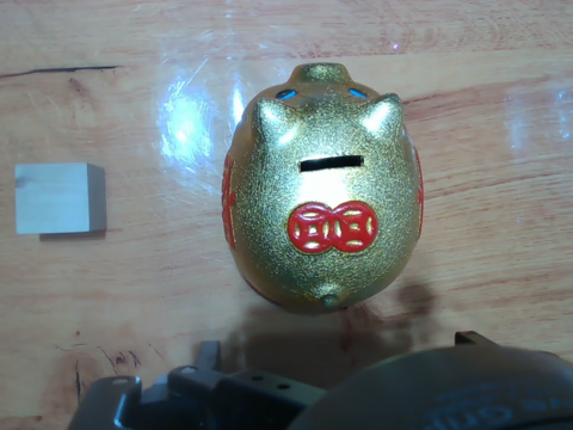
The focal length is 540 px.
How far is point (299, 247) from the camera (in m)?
0.308
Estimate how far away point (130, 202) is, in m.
0.428
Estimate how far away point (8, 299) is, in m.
0.430
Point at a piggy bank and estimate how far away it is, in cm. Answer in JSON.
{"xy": [324, 186], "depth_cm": 30.5}
